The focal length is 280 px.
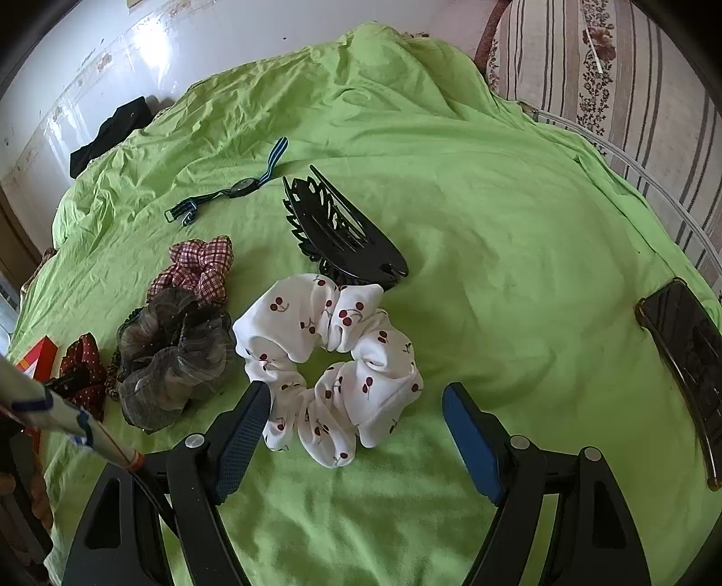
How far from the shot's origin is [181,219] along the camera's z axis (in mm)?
328

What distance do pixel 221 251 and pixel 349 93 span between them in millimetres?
300

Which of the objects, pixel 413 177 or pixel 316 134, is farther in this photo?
pixel 316 134

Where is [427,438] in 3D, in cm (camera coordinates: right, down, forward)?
(3.3, 5.9, 11.7)

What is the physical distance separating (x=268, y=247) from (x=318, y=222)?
0.079 meters

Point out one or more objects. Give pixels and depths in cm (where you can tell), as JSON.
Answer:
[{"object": "white cherry-print scrunchie", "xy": [334, 361]}, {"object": "dark phone", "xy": [691, 361]}, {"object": "grey gauzy scrunchie", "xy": [174, 356], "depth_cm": 12.8}]

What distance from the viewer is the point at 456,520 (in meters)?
0.087

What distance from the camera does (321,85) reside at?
0.351m

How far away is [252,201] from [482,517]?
0.367 metres

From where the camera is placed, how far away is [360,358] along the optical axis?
11.9cm

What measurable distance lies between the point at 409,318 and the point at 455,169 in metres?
0.184

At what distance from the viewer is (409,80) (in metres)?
0.296

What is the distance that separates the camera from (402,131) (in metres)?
0.284

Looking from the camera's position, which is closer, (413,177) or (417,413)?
(417,413)

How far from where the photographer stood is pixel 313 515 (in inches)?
3.97

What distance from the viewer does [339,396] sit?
0.112 m

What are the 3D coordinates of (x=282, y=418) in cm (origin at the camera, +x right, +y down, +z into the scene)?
(-3.3, 4.8, 11.3)

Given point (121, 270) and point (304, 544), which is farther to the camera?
point (121, 270)
